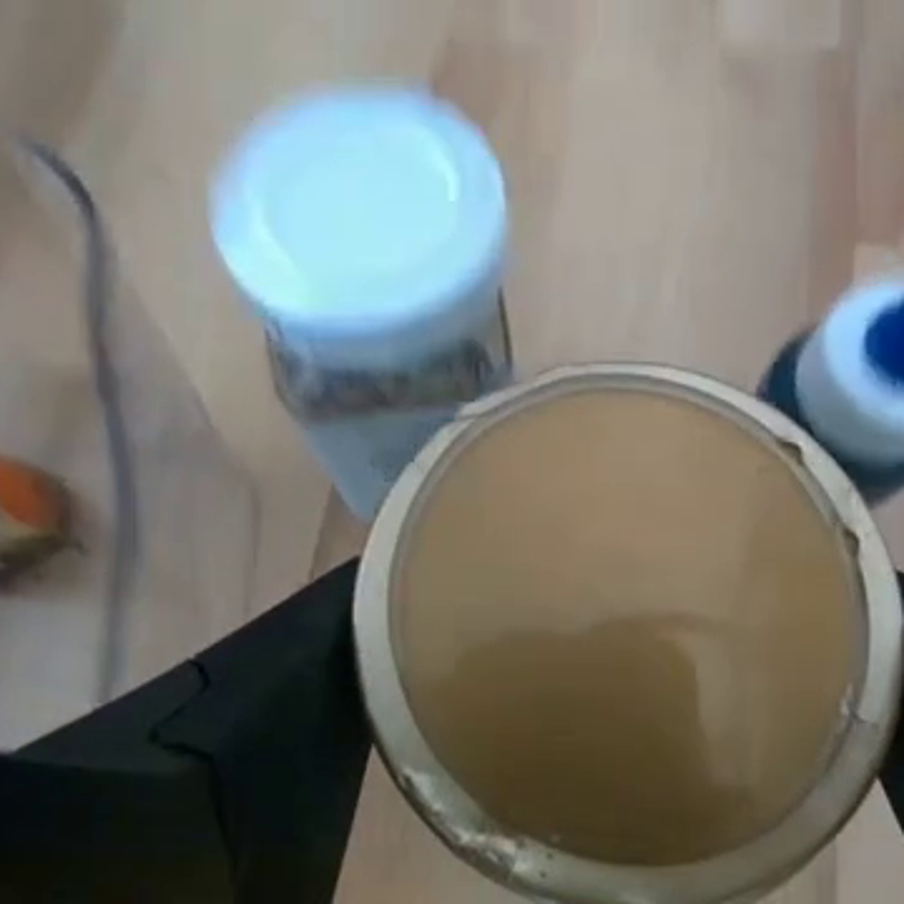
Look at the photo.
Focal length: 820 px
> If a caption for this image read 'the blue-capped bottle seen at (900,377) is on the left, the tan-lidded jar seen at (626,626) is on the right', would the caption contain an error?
Yes
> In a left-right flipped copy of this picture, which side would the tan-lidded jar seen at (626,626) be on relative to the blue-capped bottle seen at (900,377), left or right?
Right
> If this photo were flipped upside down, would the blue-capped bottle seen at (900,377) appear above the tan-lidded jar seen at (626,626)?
No
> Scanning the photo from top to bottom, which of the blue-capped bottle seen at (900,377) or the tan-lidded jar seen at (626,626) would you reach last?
The tan-lidded jar
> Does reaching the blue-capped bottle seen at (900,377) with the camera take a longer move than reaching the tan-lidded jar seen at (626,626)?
Yes
